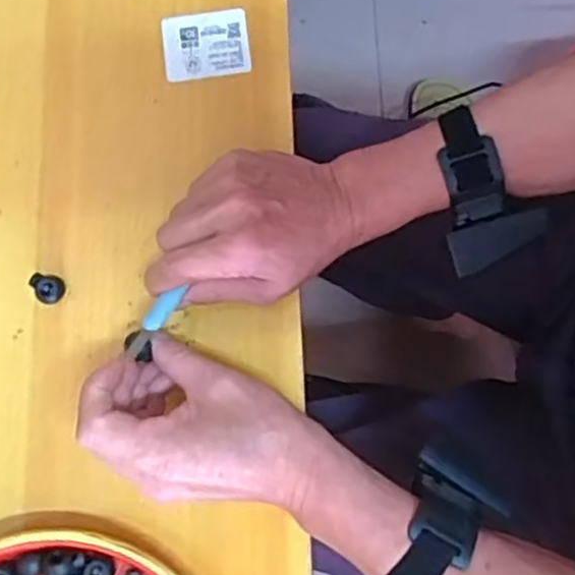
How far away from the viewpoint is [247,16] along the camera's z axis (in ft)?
1.603

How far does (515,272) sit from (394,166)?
0.151 meters

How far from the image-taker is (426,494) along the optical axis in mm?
426

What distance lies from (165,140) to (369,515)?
27.4 centimetres

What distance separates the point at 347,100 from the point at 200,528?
0.648 m

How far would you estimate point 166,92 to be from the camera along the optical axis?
1.609 feet

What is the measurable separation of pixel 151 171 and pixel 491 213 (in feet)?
0.752

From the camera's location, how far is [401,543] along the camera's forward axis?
38.9 cm

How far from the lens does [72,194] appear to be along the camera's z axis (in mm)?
484

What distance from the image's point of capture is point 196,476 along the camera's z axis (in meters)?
0.390

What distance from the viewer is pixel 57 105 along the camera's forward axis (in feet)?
1.620

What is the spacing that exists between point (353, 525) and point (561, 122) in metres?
0.256

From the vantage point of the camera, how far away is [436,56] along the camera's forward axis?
97.5cm

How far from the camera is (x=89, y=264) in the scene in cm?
47.9

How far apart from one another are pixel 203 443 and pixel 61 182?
0.685 ft

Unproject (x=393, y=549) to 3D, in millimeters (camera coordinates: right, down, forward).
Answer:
(59, 136, 390)

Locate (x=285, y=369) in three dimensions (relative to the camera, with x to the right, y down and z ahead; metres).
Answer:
(0.001, 0.049, 0.457)

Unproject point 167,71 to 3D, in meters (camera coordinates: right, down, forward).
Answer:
(-0.082, -0.153, 0.491)
